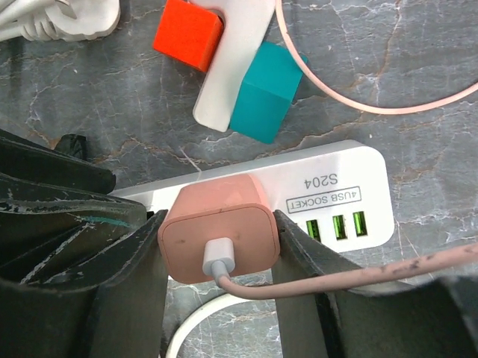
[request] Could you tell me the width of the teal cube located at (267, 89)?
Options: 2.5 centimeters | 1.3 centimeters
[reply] 2.5 centimeters
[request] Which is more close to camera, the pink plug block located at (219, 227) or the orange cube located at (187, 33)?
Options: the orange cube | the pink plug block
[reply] the pink plug block
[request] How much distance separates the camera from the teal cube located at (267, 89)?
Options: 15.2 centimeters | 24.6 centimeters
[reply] 15.2 centimeters
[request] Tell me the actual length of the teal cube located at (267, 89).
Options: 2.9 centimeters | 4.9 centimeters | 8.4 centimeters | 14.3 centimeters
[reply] 4.9 centimeters
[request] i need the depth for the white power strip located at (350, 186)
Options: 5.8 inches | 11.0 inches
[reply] 5.8 inches
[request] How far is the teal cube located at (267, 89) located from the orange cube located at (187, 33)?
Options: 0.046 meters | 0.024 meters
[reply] 0.046 meters
